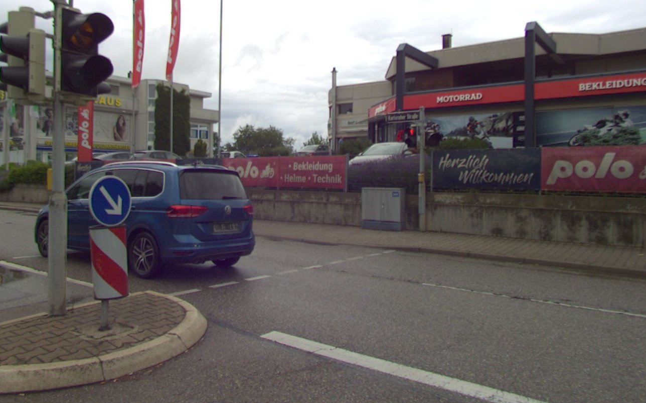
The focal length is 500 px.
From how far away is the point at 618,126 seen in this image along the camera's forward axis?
2556cm

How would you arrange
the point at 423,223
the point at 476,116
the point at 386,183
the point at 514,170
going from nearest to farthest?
the point at 514,170 < the point at 423,223 < the point at 386,183 < the point at 476,116

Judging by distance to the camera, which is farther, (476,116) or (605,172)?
(476,116)

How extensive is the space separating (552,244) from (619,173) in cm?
192

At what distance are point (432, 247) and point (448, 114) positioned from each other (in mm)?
20428

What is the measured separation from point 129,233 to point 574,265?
294 inches

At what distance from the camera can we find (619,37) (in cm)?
3168

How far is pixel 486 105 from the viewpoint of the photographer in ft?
93.1

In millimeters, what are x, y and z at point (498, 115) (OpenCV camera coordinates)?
(9525, -4637, 28474)

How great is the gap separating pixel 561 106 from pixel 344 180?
56.3 ft

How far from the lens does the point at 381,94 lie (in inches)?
1586

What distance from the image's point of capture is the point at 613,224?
35.9ft

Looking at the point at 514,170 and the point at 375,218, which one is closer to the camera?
the point at 514,170

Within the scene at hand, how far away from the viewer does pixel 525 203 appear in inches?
470

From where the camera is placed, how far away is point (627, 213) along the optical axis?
10.8 meters

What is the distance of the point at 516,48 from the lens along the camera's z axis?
3272 centimetres

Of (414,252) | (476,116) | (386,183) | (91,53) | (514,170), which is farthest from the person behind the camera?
(476,116)

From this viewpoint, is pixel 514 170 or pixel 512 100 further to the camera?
pixel 512 100

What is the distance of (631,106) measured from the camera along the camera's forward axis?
25232 mm

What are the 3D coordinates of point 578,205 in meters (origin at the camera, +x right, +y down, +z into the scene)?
(5.37, 0.06, 11.40)

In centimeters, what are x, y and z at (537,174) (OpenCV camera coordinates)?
(476, -62, 1188)

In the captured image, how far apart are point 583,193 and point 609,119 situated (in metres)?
16.9

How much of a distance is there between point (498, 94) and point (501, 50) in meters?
6.84
